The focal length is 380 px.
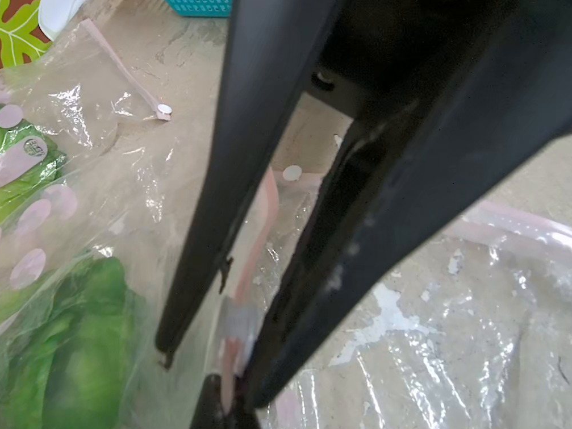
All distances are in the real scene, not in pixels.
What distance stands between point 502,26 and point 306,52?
0.029m

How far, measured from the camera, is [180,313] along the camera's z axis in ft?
0.232

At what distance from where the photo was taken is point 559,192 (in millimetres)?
280

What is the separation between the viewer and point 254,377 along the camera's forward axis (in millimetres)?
78

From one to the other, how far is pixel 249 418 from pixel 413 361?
0.637 ft

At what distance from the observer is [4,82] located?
38.1 centimetres

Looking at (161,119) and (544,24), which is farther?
(161,119)

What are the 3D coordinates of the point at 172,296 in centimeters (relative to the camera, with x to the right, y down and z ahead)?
(-2.2, 1.4, 7.1)

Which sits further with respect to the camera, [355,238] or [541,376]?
[541,376]

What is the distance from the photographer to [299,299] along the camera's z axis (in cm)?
7.4

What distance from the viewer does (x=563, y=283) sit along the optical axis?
0.838ft

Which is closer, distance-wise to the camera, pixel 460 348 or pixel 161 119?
pixel 460 348

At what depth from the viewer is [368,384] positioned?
0.250m

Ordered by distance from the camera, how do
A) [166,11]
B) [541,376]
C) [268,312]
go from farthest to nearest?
[166,11] > [541,376] > [268,312]

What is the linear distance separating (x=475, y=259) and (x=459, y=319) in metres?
0.039

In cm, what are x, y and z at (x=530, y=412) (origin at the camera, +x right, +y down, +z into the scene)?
(12.5, 9.5, 23.1)

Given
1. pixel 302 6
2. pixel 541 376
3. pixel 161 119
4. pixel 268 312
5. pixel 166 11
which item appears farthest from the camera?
pixel 166 11

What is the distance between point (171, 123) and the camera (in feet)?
1.303

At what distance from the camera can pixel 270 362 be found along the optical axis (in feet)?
0.243

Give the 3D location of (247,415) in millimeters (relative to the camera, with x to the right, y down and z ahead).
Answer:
(-9, 38, 81)

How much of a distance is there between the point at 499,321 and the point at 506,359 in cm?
2.0

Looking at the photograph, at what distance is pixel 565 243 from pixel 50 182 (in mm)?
436
